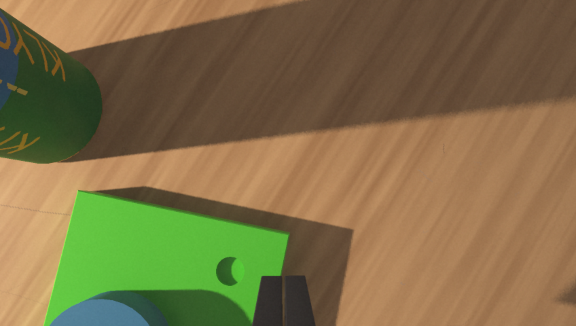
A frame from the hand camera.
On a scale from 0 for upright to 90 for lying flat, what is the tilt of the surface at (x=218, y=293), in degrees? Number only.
90

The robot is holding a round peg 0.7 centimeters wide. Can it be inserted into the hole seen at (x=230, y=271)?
yep

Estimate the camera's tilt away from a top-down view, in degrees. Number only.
6

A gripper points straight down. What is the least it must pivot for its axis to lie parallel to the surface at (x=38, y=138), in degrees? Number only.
0

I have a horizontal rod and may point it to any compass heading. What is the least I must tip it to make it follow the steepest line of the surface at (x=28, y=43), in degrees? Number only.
90

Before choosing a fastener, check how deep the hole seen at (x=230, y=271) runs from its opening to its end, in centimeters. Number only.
0.3

